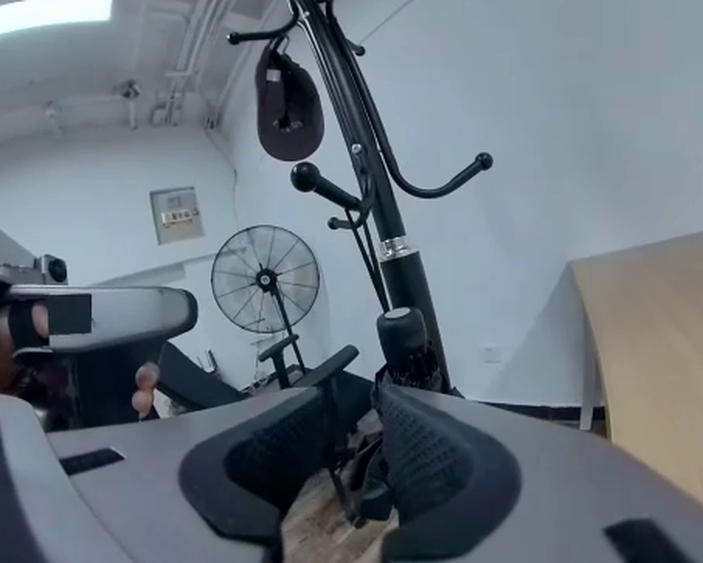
Of the spot at pixel (199, 281) and the black coat stand at (363, 135), the lower depth value goes to the black coat stand at (363, 135).
In this image, the depth of the spot at pixel (325, 227) is roughly 1.62 m.
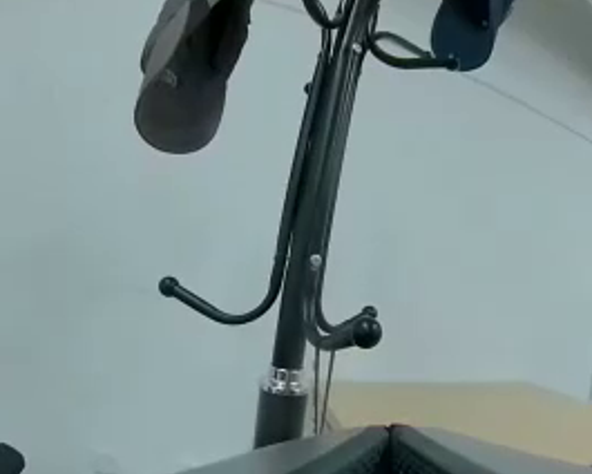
Of the spot at pixel (318, 130) and the grey cap at (193, 54), the lower depth value goes to the spot at pixel (318, 130).
In this image, the depth of the coat stand at (311, 209) is roughly 0.35 m.
